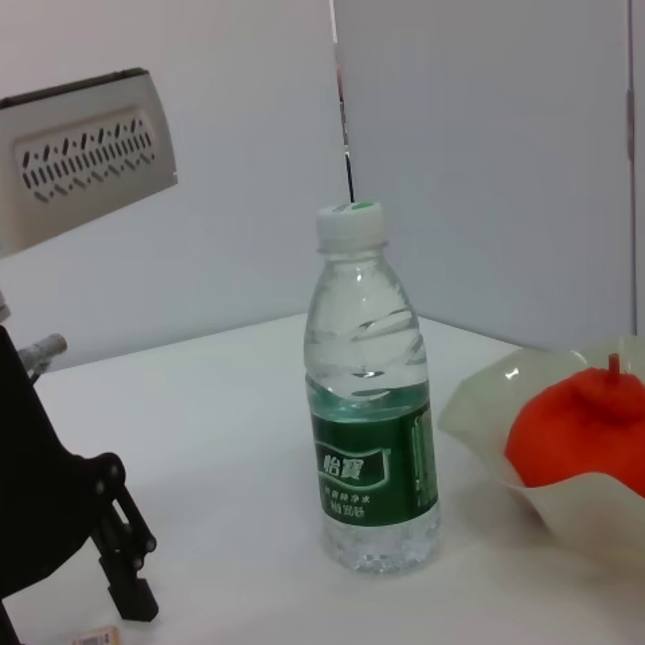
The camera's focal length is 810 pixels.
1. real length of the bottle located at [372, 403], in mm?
181 millimeters
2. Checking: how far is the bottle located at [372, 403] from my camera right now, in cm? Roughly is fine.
38 centimeters
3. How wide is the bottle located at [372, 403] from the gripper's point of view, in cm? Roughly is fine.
6 centimeters
